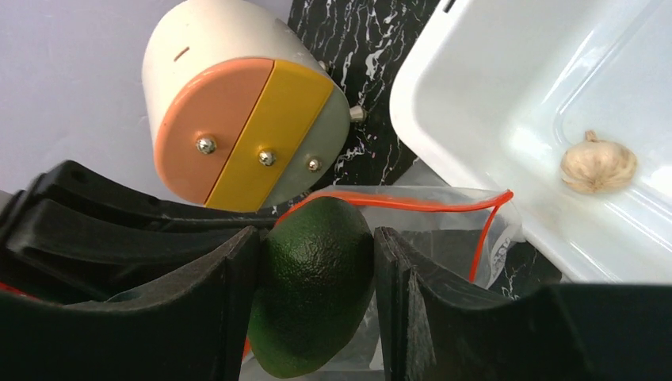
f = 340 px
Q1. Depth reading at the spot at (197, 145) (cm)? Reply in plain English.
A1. Roughly 37.0 centimetres.

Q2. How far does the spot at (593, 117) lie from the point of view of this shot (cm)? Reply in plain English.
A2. Estimated at 29.0 centimetres.

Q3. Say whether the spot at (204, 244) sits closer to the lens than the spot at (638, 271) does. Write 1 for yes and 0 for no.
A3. 1

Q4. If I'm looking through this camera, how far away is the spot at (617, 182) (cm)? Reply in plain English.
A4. 25.4 centimetres or so.

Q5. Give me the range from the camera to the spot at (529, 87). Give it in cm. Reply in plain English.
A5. Close to 31.7 centimetres.

